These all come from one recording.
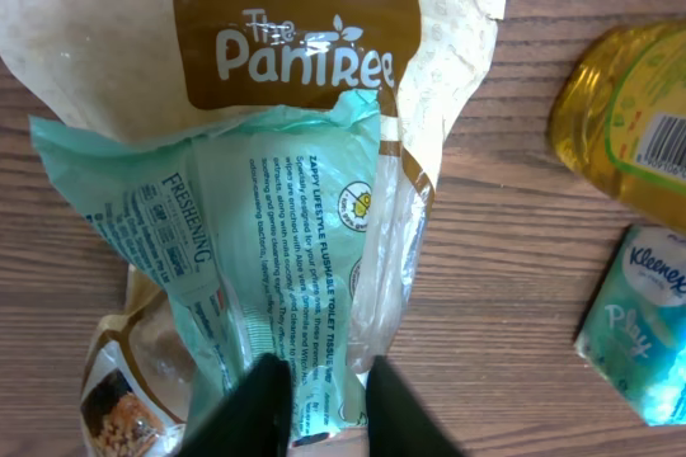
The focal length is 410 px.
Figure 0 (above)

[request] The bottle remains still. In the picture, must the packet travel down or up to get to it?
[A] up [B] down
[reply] A
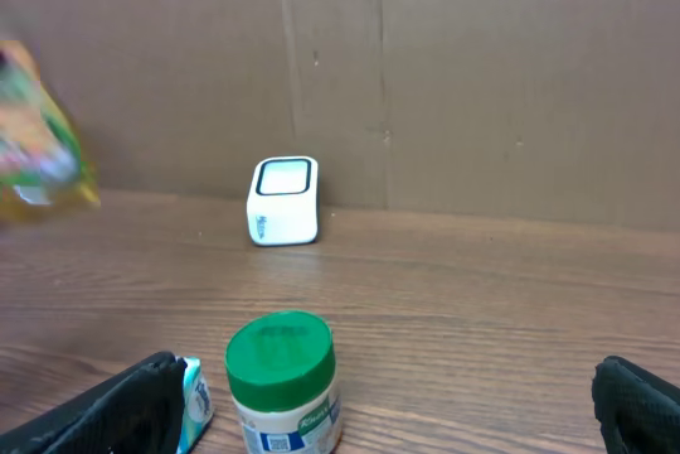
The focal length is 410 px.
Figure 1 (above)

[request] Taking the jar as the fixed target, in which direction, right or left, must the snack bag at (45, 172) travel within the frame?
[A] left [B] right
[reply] B
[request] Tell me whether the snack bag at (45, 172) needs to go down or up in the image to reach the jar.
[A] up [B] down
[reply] B
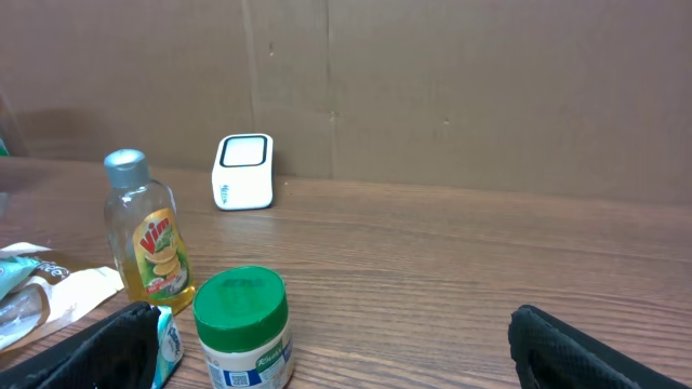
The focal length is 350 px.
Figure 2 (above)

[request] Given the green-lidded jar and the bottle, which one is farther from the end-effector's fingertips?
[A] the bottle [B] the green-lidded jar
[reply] A
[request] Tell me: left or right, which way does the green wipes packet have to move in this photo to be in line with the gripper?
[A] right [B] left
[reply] A
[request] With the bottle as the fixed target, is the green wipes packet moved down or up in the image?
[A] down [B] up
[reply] B
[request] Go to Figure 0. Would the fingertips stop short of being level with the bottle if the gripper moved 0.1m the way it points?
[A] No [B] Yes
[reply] A
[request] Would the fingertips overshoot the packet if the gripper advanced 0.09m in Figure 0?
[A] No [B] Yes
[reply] B
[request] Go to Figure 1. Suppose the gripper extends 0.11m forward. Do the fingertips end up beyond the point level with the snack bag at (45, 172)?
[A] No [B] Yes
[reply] A
